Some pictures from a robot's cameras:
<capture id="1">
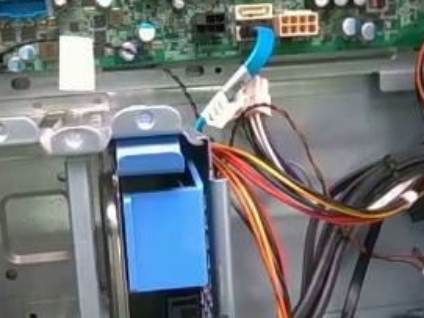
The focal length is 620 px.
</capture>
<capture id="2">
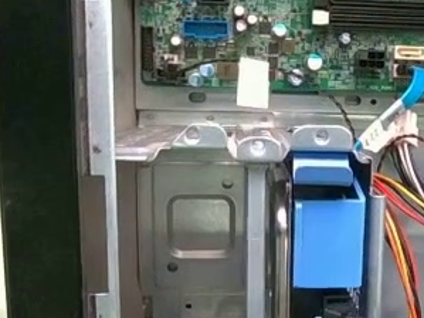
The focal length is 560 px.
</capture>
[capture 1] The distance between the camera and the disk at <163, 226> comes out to 16.3cm.
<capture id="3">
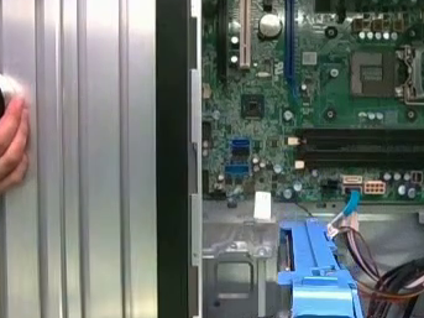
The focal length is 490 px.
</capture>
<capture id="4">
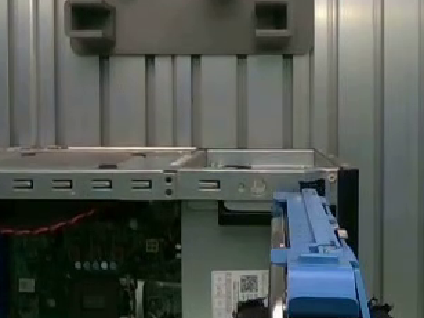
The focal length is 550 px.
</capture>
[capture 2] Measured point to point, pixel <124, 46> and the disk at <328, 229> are 16.1cm apart.
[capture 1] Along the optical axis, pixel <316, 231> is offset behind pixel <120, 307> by 11.9cm.
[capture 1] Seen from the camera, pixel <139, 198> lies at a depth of 16.1cm.
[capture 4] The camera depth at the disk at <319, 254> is 14.8cm.
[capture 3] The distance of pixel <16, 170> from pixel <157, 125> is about 23.2cm.
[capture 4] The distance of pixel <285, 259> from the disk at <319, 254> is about 1.3cm.
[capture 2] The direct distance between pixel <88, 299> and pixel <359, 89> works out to 19.7cm.
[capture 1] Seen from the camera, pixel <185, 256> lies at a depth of 16.5cm.
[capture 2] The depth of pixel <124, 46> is 28.5cm.
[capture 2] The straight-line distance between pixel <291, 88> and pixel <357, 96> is 3.9cm.
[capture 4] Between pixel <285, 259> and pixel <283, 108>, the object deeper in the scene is pixel <283, 108>.
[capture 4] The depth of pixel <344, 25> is 45.9cm.
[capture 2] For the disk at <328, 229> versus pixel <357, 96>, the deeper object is pixel <357, 96>.
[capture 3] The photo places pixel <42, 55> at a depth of 49.0cm.
